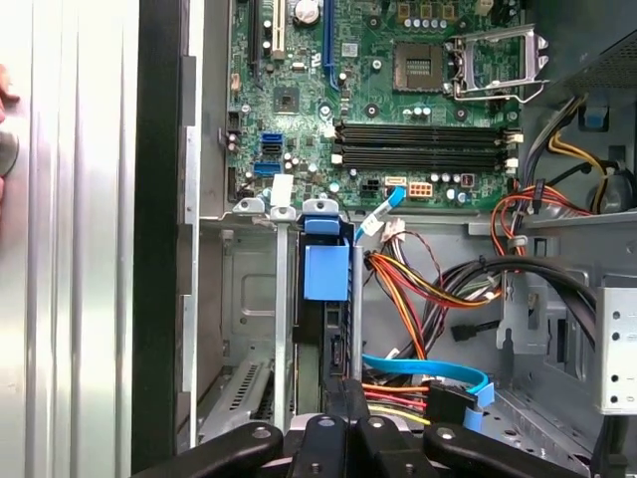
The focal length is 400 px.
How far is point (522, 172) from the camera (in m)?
0.328
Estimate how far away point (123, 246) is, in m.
0.344
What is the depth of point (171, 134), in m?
0.171
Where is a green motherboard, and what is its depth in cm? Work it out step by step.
Pixel: (341, 100)
Edge pixels: (229, 105), (518, 105)
Size in the image = 518 - 229 = 289 px
True size ~ 24.0 cm
Depth = focal length * true size / size in the image = 400 * 24.0 / 289 = 33.2 cm
